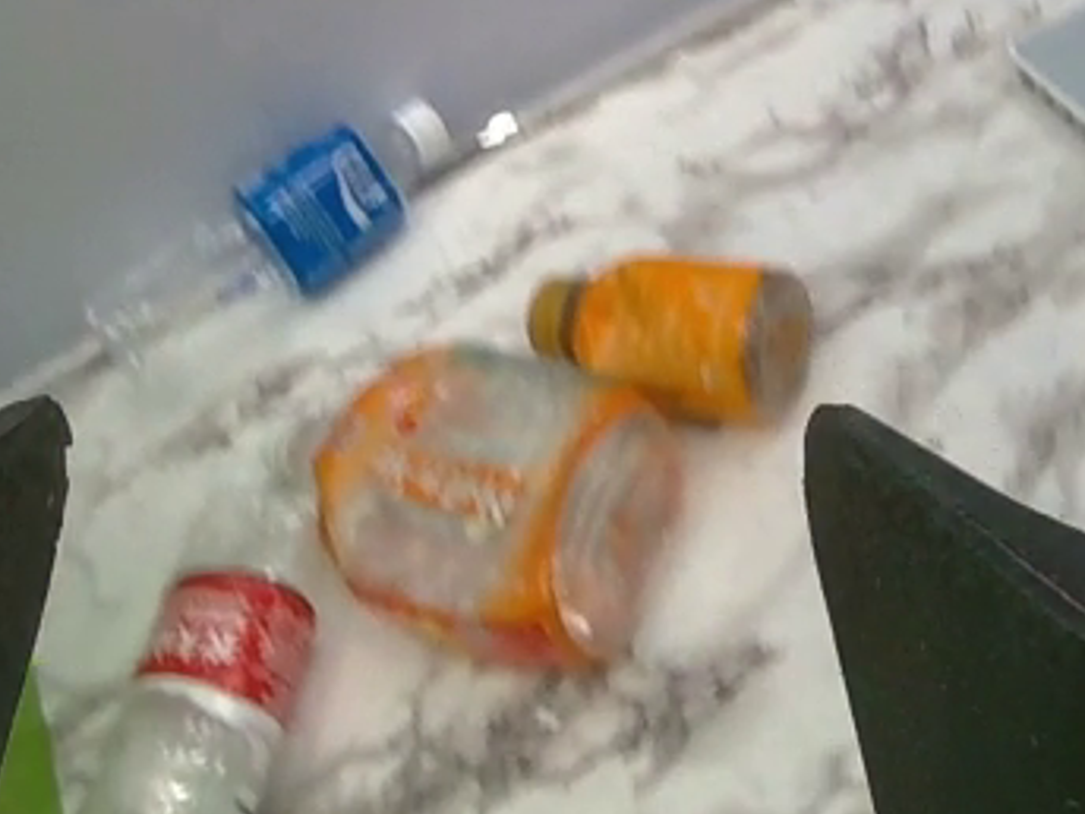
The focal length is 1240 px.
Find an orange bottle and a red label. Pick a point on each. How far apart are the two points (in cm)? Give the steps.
Orange bottle: pixel (714, 339), depth ≈ 48.9 cm
Red label: pixel (231, 632), depth ≈ 48.0 cm
Offset across the image ≈ 22.1 cm
Depth offset = 48.9 - 48.0 = 0.9 cm
Distance = sqrt(offset across the image^2 + depth offset^2) = sqrt(22.1^2 + 0.9^2) = 22.1 cm
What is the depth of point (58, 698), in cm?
55.0
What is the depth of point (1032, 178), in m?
0.56
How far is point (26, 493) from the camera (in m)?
0.14
